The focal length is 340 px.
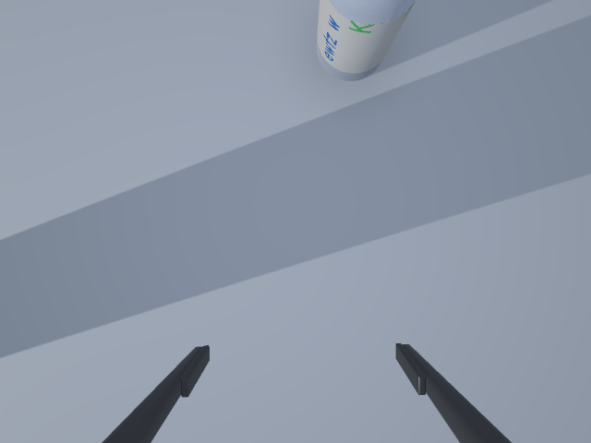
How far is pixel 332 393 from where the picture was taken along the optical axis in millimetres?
257

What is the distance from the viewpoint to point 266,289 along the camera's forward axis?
0.834ft

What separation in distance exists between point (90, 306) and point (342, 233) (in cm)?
20.0

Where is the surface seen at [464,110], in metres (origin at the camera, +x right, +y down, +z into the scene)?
(0.122, -0.080, 0.244)

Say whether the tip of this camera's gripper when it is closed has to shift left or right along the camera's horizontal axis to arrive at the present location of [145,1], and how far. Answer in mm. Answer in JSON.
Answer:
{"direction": "left", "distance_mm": 112}

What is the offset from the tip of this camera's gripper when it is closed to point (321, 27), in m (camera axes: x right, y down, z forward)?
(0.013, -0.165, 0.071)

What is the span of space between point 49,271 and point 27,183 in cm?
6.9

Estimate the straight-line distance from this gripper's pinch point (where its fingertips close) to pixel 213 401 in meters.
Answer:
0.171

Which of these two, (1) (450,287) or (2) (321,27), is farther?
(1) (450,287)

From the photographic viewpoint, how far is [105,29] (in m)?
0.248

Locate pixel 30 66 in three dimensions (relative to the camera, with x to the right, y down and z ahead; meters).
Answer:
(-0.197, -0.115, 0.251)

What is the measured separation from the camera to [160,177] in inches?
9.93

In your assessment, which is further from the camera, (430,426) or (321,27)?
(430,426)

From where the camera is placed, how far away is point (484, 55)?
241 millimetres

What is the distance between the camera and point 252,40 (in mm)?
245

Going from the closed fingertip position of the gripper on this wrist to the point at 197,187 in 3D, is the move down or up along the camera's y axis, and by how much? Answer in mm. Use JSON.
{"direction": "up", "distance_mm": 75}

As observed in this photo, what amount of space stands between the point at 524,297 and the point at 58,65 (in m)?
0.385

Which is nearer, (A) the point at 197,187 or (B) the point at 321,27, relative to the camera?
(B) the point at 321,27

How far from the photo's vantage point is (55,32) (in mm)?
249

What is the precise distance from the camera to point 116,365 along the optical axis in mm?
261

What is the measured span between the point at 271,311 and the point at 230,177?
10.5cm

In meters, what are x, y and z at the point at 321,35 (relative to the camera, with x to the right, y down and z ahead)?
(0.016, -0.115, 0.208)

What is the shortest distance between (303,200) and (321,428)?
17.5 cm

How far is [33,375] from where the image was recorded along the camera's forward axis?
26.3 cm

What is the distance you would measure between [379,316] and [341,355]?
0.138 ft
